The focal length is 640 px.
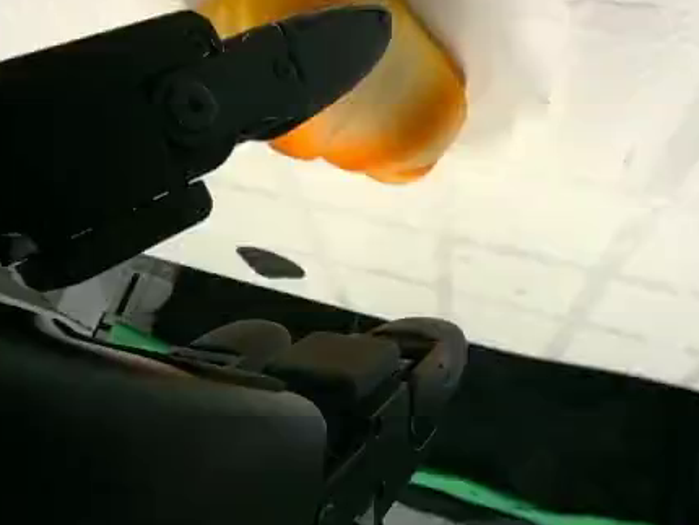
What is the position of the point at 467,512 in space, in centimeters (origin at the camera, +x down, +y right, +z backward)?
(38.4, 18.0, -97.2)

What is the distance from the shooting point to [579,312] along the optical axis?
0.417 meters

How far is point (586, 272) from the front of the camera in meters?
0.358

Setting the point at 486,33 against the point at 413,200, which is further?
the point at 413,200

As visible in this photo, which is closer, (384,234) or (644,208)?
(644,208)

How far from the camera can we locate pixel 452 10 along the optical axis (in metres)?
0.203

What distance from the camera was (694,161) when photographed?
0.779ft

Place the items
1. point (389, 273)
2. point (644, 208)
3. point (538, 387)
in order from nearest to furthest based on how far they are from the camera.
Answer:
1. point (644, 208)
2. point (389, 273)
3. point (538, 387)

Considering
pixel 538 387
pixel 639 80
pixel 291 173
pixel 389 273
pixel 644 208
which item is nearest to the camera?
pixel 639 80

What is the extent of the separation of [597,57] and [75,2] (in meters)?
0.206

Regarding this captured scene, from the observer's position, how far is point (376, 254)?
0.433m

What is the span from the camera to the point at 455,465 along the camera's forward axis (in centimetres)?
79.5

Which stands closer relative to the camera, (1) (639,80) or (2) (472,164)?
(1) (639,80)

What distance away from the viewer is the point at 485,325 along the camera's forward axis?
1.667 ft

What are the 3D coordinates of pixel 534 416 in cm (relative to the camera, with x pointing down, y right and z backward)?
(19.6, 23.3, -80.9)

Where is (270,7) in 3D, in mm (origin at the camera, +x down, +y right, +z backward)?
(-79, -24, -197)

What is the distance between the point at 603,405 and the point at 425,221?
22.20 inches

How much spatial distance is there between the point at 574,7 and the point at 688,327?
263 millimetres

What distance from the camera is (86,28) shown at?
0.278 meters

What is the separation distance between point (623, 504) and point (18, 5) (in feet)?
2.578

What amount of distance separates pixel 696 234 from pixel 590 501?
581 millimetres

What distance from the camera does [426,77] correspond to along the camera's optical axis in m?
0.210
